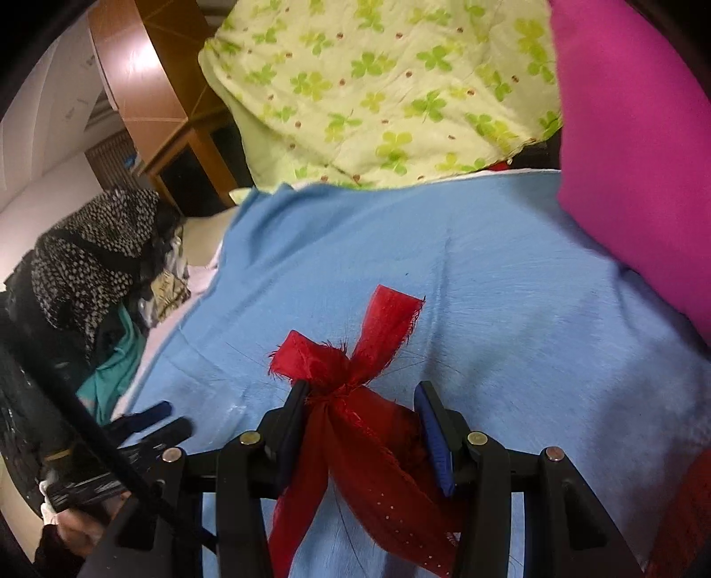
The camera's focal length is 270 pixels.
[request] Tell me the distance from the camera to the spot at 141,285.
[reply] The camera sees the spot at 141,285 at a depth of 59.6 centimeters.
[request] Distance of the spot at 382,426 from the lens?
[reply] In this image, the depth of the spot at 382,426 is roughly 9.5 centimeters.
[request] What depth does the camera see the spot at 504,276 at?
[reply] The depth of the spot at 504,276 is 25.4 centimeters.
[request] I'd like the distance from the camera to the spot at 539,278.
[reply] The distance from the camera to the spot at 539,278 is 23.3 centimeters.
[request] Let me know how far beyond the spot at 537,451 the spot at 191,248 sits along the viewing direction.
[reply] How much farther the spot at 191,248 is than the spot at 537,451 from the camera: 58.0 centimeters.
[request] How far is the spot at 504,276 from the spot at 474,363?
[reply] The spot at 504,276 and the spot at 474,363 sit about 11.1 centimeters from each other.
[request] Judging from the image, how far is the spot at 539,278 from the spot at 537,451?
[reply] In the real scene, the spot at 539,278 and the spot at 537,451 are separated by 17.1 centimeters, point to point.
